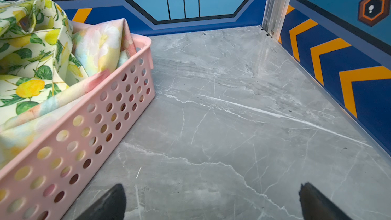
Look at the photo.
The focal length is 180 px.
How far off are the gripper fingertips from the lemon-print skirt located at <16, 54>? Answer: 25.9 cm
